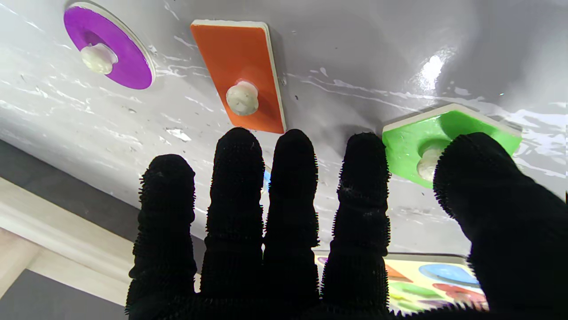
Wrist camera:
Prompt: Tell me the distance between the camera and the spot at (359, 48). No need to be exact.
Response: 8cm

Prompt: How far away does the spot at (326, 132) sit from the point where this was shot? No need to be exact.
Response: 12cm

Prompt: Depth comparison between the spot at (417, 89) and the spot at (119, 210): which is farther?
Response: the spot at (119, 210)

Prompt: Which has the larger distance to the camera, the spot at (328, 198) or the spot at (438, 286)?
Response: the spot at (438, 286)

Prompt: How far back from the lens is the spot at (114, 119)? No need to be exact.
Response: 18cm

